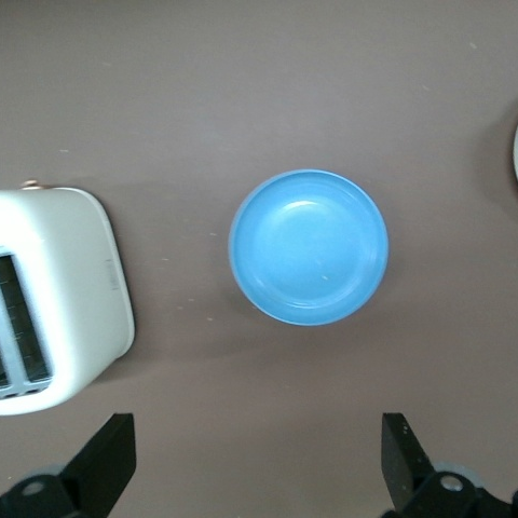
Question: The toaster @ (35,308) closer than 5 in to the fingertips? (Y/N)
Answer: N

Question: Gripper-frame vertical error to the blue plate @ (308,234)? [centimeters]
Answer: Go 6.6 cm up.

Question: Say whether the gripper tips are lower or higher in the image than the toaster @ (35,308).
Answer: In the image, the gripper tips appear lower than the toaster @ (35,308).

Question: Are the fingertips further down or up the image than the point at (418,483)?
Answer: In the image, the fingertips appear further up.

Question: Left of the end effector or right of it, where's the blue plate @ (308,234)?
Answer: Right for the blue plate @ (308,234).

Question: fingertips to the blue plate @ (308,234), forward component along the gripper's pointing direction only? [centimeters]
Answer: 38.7 cm more.

